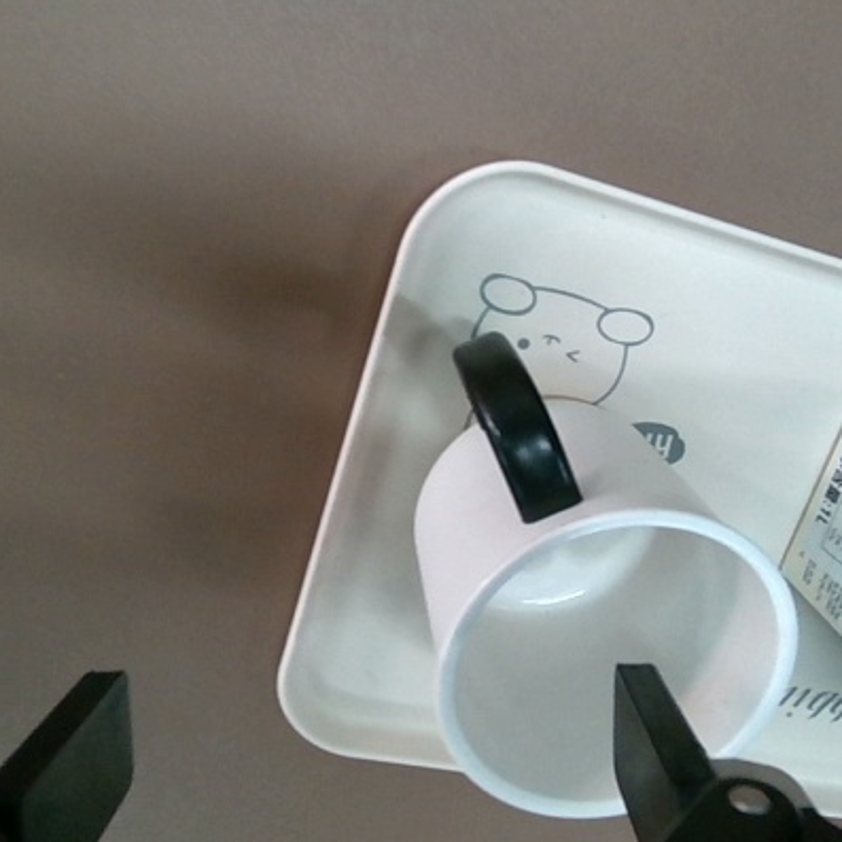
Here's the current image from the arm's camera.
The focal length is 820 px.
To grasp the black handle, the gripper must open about 1.5 cm.
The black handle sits 19.8 cm from the camera.
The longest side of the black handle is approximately 5.0 cm.
